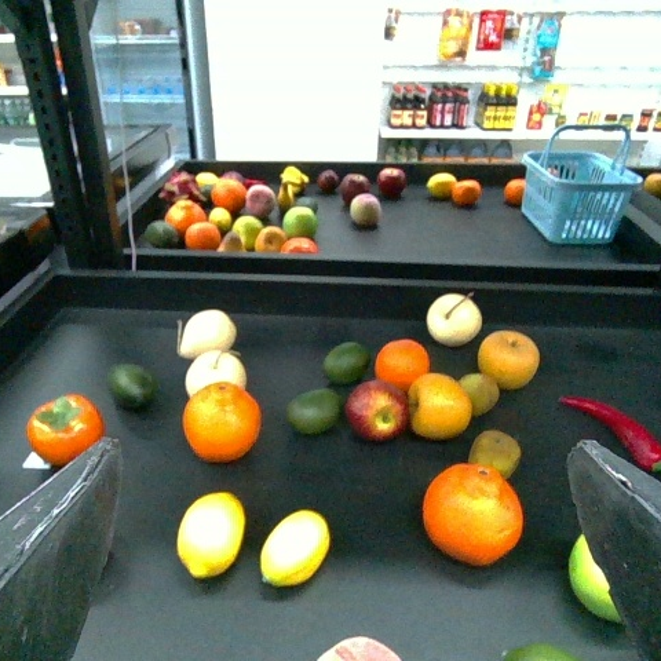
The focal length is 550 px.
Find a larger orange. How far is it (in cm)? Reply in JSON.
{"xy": [474, 514], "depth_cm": 52.8}
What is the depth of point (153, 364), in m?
0.886
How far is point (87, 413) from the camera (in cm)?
69.5
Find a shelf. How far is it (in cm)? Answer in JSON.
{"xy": [386, 585], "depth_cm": 54.5}
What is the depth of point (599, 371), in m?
0.842
